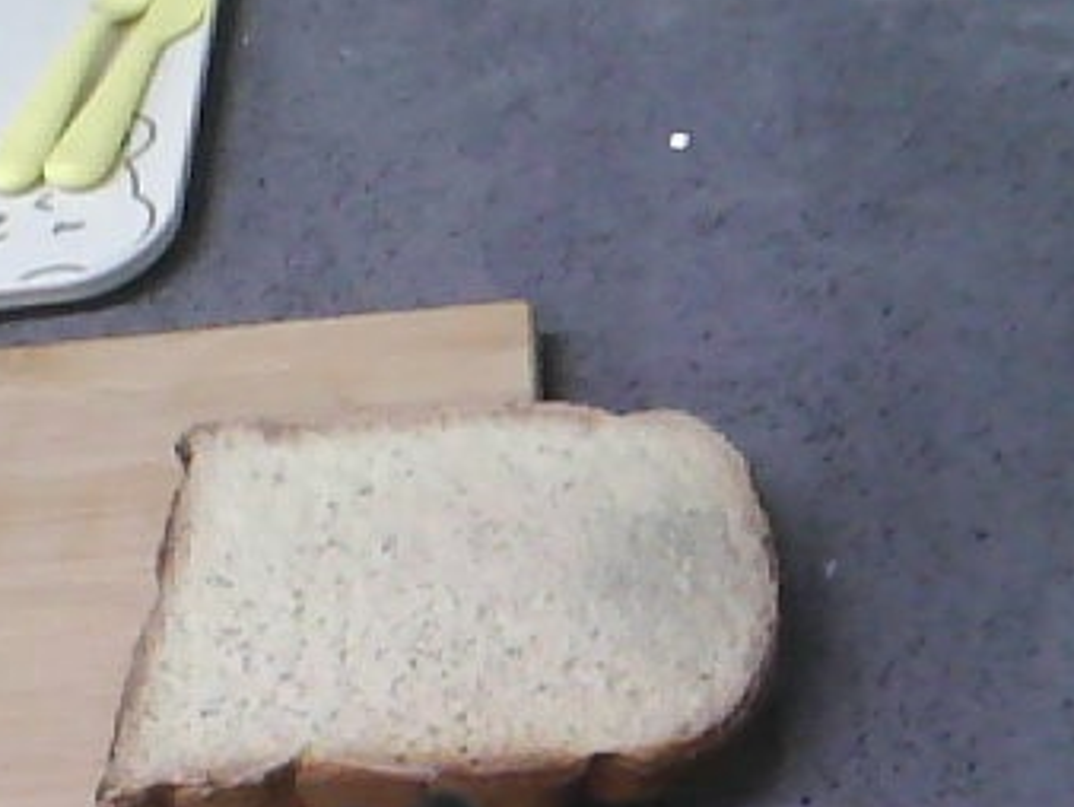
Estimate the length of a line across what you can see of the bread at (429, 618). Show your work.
True size ≈ 13.5 cm
Edge pixels: (140, 636), (778, 598)
Size in pixels = sqrt((778 - 140)^2 + (636 - 598)^2) = 639 px
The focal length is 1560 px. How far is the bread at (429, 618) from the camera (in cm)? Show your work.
Depth = focal length * true size / size in pixels = 1560 * 13.5 / 639 = 33.0 cm
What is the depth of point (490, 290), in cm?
45.5
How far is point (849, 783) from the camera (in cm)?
32.5
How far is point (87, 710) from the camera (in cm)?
35.3
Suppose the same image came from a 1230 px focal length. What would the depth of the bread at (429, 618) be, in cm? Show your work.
Depth = focal length * true size / size in pixels = 1230 * 13.5 / 639 = 26.0 cm
